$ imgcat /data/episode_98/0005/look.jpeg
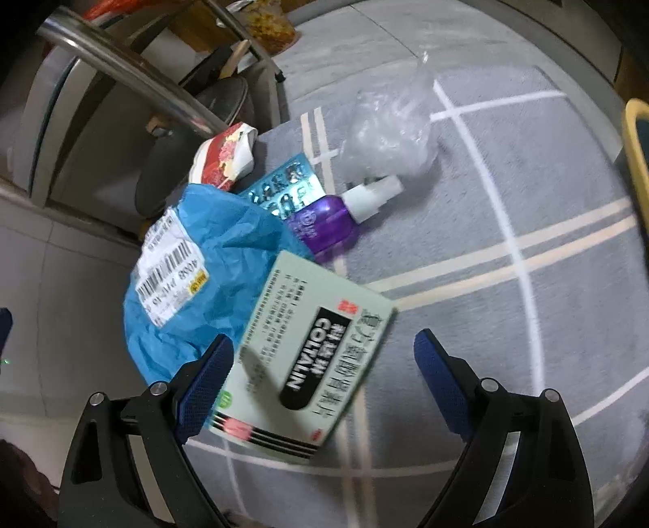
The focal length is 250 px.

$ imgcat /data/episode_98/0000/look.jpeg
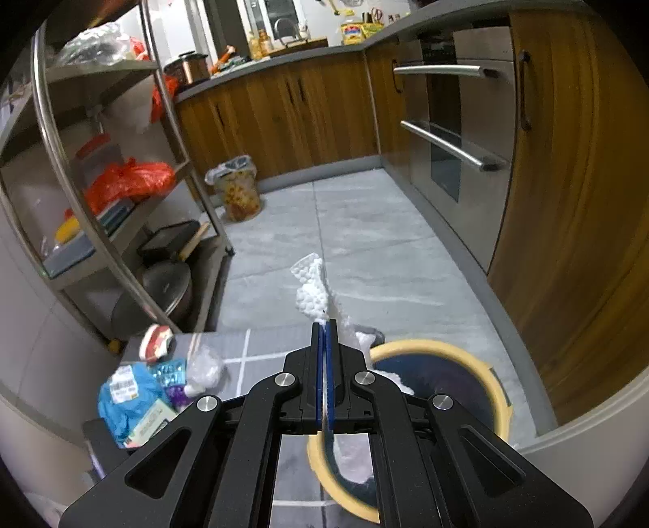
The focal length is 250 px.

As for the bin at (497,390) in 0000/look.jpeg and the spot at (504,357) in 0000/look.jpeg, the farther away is the spot at (504,357) in 0000/look.jpeg.
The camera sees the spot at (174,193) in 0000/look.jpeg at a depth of 1.217 meters.
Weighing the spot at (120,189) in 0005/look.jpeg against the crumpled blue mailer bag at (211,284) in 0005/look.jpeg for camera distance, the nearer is the crumpled blue mailer bag at (211,284) in 0005/look.jpeg.
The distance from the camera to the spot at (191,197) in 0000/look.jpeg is 1.410 meters.
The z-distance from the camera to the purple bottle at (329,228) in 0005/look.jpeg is 0.156 meters.
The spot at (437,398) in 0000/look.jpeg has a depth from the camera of 0.066 meters.
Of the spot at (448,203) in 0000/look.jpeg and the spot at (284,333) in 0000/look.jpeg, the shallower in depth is the spot at (284,333) in 0000/look.jpeg.
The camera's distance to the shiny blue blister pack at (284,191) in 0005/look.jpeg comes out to 0.197 meters.
